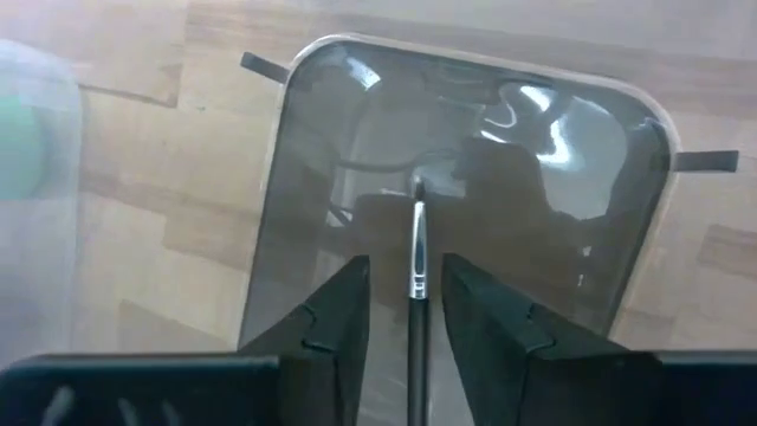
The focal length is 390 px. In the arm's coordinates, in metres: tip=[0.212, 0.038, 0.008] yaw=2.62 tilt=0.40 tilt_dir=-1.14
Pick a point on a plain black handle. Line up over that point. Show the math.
Plain black handle: at (419, 303)
Where the gripper would land: (427, 262)
Gap right in the image ≈ -0.002 m
Gap up in the image ≈ -0.014 m
Image right, in the arm's axes = (cos(yaw), sin(yaw)) = (cos(2.62), sin(2.62)) = (-0.867, 0.498)
Image up, in the arm's axes = (-sin(yaw), cos(yaw)) = (-0.498, -0.867)
Move = gap right × image right + gap up × image up = -0.002 × (-0.867, 0.498) + (-0.014) × (-0.498, -0.867) = (0.009, 0.011) m
Target = tip + move = (0.212, 0.038) + (0.009, 0.011) = (0.221, 0.049) m
Length of the move = √(0.009² + 0.011²) = 0.014 m
Already lined up (within 0.02 m)? 0.014 < 0.02, so yes
